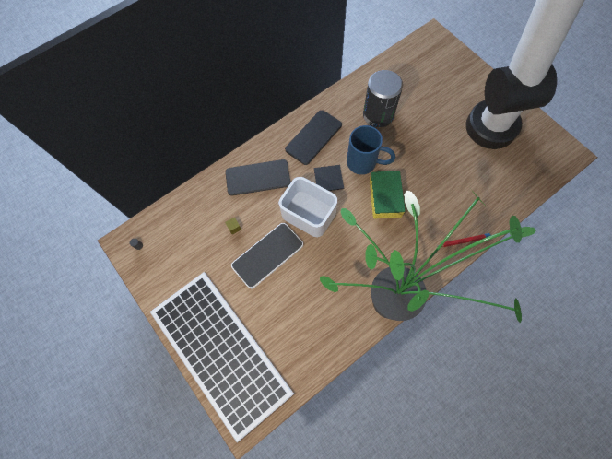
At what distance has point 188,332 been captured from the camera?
74.4 cm

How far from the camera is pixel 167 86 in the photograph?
1098 millimetres

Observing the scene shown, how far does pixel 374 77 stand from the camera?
82.5cm

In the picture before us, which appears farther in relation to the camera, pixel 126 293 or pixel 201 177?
pixel 126 293

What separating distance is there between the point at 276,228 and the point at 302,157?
0.594ft

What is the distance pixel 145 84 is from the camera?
3.438 feet

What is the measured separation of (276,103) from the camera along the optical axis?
1.48 metres

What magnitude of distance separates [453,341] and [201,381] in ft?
3.64

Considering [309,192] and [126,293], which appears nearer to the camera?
[309,192]

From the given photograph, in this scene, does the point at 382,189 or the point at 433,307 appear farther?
the point at 433,307

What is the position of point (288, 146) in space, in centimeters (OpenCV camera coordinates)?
(-4.1, -19.2, 89.1)

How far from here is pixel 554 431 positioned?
4.461 feet

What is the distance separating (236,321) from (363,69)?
2.241 ft

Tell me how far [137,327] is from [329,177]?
1.12 metres

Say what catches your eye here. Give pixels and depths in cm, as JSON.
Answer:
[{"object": "tile", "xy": [329, 177], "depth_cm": 86.4}, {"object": "keyboard", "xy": [221, 356], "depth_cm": 72.6}, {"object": "phone", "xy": [313, 137], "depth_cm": 89.7}, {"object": "bin", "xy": [308, 206], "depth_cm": 84.1}]

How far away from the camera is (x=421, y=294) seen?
49.7cm

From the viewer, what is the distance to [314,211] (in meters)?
0.84

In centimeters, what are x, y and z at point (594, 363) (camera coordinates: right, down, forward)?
(111.5, 51.8, 143.7)
